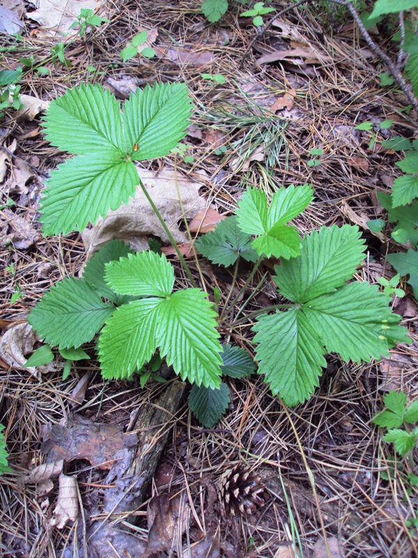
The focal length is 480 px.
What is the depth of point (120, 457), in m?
0.32
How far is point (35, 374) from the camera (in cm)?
35.1
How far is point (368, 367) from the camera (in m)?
0.35
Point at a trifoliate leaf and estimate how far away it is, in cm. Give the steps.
Pixel: (355, 322)
Edge pixels: (305, 305), (409, 340)
Size in the image = sqrt((409 - 305)^2 + (340 - 305)^2) = 110 px
True size ≈ 7.2 cm
Distance from the camera = focal length * true size / size in the image = 480 * 7.2 / 110 = 31.4 cm
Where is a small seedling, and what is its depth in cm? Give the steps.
Pixel: (87, 21)
Edge pixels: (70, 27), (105, 17)
Size in the image = sqrt((105 - 70)^2 + (27 - 17)^2) = 36 px
True size ≈ 3.8 cm
Distance from the camera = focal length * true size / size in the image = 480 * 3.8 / 36 = 50.7 cm
